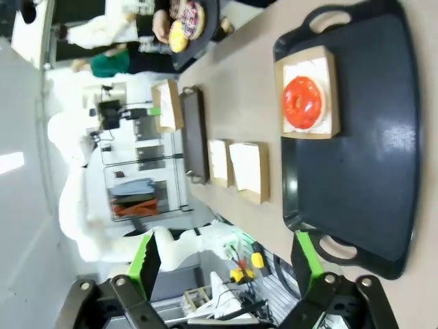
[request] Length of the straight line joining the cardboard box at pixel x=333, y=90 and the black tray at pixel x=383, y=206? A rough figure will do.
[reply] 8 inches.
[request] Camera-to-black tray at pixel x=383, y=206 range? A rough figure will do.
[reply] 12 inches.
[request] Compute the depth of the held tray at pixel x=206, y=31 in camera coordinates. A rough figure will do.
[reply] 20 inches.
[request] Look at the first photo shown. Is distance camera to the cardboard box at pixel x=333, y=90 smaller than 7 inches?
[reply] No.
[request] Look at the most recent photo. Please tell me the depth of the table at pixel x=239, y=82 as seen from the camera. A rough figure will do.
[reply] 25 inches.
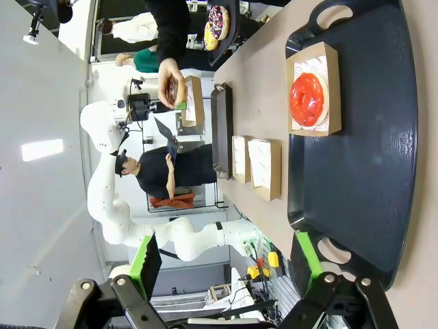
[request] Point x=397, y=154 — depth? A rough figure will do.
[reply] 10 inches.
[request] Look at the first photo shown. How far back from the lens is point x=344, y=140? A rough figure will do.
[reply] 14 inches.
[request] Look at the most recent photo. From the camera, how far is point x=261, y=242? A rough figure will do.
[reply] 43 inches.
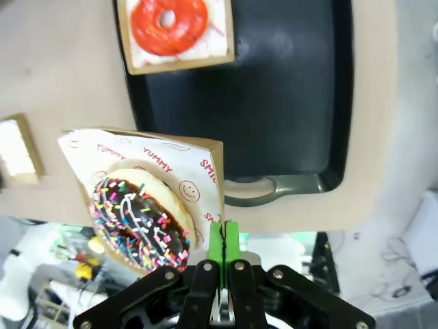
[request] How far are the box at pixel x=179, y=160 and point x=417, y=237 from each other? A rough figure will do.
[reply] 76 inches.
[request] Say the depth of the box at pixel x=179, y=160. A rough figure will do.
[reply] 6 inches.
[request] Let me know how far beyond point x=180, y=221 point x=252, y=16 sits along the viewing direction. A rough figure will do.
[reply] 4 inches.
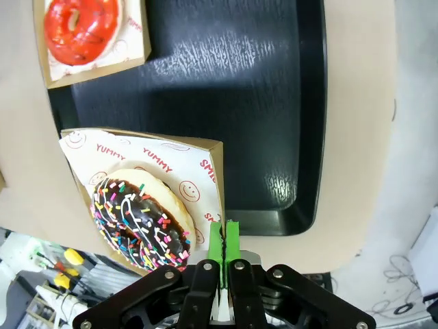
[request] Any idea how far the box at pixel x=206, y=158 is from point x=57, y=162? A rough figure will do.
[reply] 11 inches.
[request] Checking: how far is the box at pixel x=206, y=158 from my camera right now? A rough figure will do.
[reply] 5 inches.
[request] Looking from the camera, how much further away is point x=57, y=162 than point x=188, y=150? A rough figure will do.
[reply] 7 inches.
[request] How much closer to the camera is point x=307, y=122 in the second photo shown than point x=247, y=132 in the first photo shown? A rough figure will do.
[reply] 10 inches.
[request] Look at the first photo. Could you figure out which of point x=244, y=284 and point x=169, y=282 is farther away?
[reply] Point x=169, y=282.
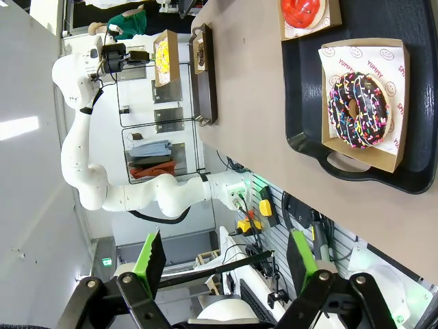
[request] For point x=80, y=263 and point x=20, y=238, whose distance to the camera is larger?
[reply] Point x=80, y=263.
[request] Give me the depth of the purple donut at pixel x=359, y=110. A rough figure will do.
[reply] 10 inches.
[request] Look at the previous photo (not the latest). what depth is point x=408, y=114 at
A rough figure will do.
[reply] 37 inches.
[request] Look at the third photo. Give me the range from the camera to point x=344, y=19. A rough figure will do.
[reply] 9 inches.
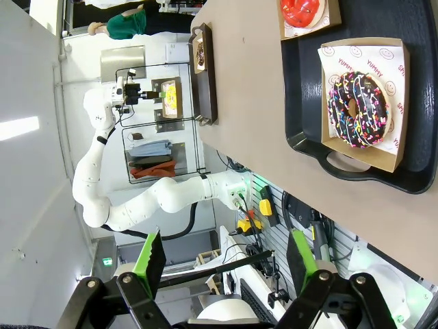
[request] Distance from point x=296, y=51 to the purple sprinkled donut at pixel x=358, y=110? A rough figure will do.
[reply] 7 inches.
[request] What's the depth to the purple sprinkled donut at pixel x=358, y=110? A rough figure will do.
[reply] 10 inches.
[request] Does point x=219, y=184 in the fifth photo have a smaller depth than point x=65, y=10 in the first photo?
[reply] Yes.
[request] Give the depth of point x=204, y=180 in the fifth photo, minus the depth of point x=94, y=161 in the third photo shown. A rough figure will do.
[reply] 36 inches.
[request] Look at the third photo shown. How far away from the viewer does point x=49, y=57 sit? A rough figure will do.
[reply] 12 inches.
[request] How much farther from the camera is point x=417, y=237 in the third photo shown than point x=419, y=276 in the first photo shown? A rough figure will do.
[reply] 43 inches.
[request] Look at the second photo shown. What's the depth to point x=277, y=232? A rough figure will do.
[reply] 24 inches.
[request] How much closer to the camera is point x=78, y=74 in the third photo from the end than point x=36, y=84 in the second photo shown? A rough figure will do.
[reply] 80 inches.
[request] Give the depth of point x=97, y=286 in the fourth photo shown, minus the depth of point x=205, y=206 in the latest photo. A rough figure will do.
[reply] -156 inches.
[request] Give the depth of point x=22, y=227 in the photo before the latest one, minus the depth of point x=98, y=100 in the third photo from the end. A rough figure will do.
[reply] 70 inches.
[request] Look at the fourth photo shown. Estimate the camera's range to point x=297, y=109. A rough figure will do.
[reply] 9 inches.
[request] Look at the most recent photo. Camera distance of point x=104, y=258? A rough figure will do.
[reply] 164 inches.
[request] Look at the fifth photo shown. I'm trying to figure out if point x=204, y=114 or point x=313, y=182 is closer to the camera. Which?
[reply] Point x=313, y=182.
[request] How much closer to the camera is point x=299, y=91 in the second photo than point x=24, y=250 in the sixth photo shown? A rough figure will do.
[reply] 61 inches.
